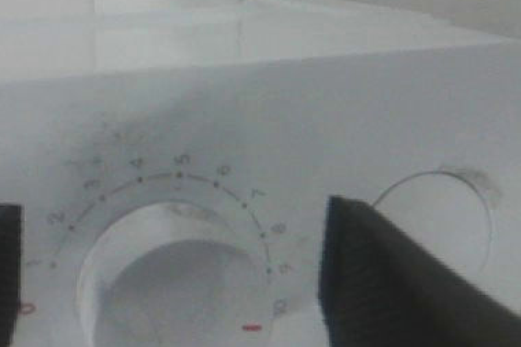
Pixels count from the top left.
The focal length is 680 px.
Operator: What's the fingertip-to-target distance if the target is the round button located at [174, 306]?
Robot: The fingertips are 16 millimeters from the round button located at [174, 306].
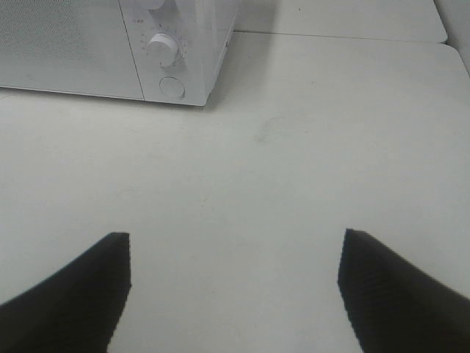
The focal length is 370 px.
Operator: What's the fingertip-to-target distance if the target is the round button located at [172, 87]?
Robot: The fingertips are 426 millimeters from the round button located at [172, 87].
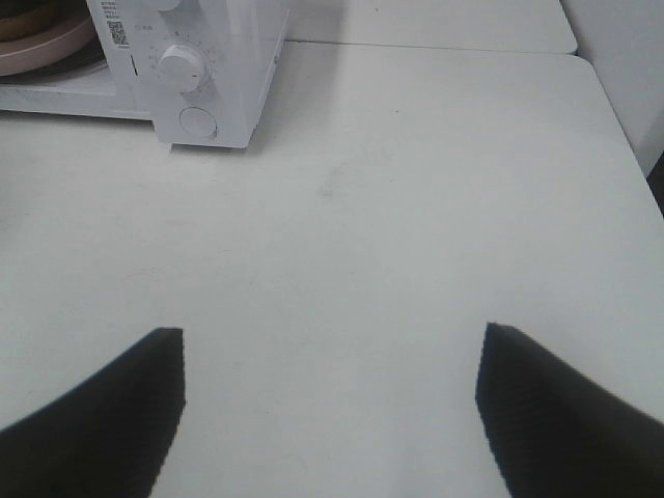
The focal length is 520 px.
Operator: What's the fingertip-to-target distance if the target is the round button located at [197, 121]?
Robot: The fingertips are 428 millimeters from the round button located at [197, 121].
